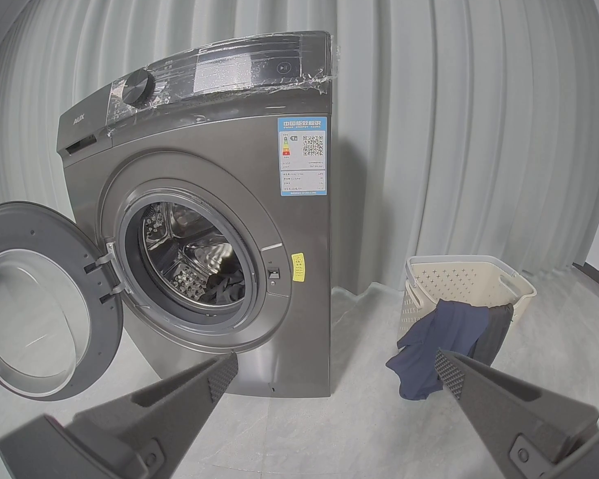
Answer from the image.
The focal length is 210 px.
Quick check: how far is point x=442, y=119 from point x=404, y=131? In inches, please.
Just about 7.4 inches.

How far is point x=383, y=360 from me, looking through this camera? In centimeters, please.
The camera is 64.3 centimeters from point x=383, y=360.

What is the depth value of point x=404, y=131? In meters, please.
Roughly 0.735 meters.

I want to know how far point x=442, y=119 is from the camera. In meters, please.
Close to 0.694 meters.

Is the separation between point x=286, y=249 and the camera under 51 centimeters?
Yes.

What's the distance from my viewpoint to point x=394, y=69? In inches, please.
I'd estimate 26.1 inches.

